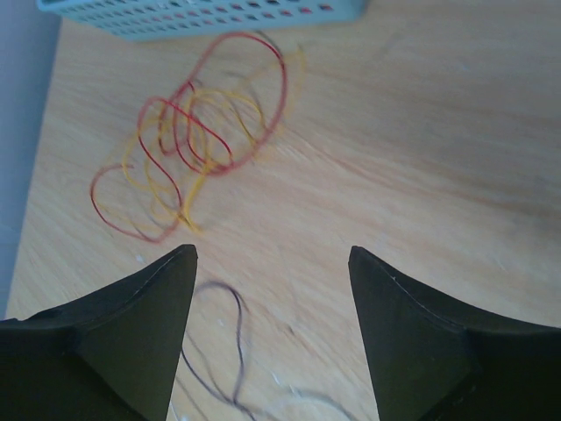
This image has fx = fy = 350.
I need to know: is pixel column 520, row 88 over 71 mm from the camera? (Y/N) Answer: Y
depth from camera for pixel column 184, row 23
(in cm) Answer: 27.5 cm
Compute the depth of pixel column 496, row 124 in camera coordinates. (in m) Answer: 0.175 m
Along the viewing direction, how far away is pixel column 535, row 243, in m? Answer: 0.164 m
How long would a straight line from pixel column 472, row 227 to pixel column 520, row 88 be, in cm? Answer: 7.3 cm
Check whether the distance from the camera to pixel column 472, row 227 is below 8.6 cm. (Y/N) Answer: N
